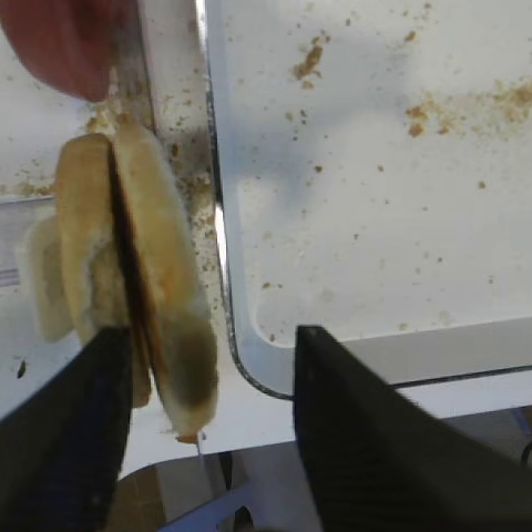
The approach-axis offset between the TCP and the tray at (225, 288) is 8.6 cm.
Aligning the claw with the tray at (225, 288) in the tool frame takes 0.6 cm right and 2.4 cm down.
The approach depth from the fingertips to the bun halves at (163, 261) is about 1.0 cm.
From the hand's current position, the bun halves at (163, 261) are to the left.
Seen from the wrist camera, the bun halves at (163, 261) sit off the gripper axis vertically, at 2.1 cm up.
